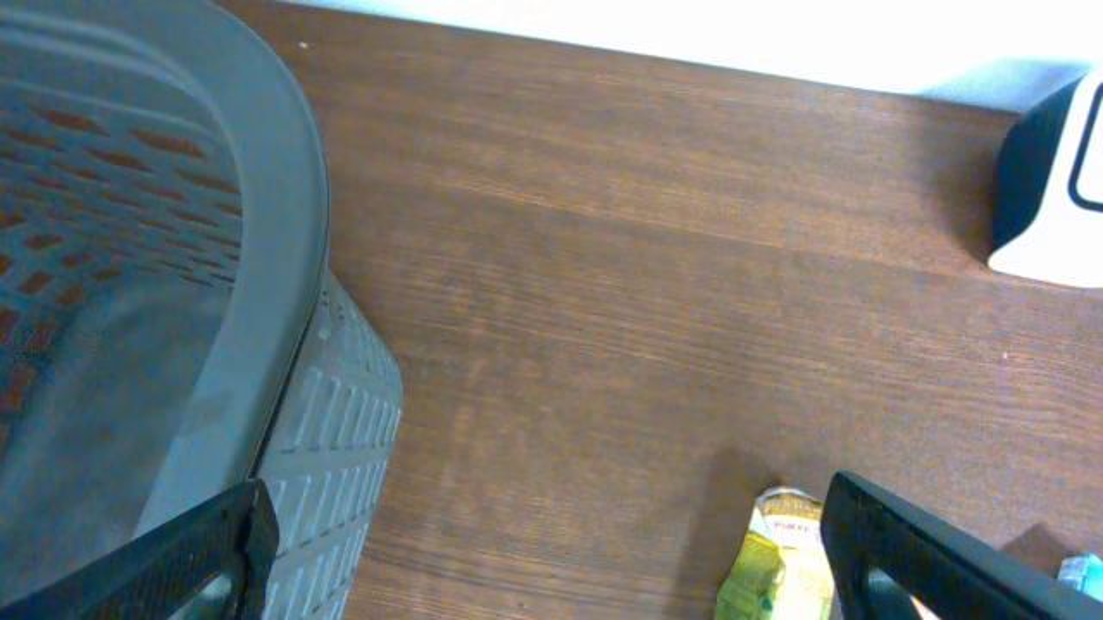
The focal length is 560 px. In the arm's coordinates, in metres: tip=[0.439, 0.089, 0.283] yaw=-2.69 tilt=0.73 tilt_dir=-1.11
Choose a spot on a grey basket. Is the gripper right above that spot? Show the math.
Grey basket: pixel (173, 345)
Spot straight below the gripper: (557, 480)
Error right in the picture ≈ -0.263 m
Error up in the picture ≈ 0.086 m
Picture right, in the arm's axes = (cos(yaw), sin(yaw)) = (cos(-2.69), sin(-2.69)) = (-0.900, -0.436)
Picture up, in the arm's axes = (-sin(yaw), cos(yaw)) = (0.436, -0.900)
Move = error right × picture right + error up × picture up = -0.263 × (-0.900, -0.436) + 0.086 × (0.436, -0.900) = (0.274, 0.037) m
Target = tip + move = (0.439, 0.089) + (0.274, 0.037) = (0.713, 0.126) m
Length of the move = √(0.274² + 0.037²) = 0.276 m
Lined up (within 0.02 m)? 0.276 ≥ 0.02, so no
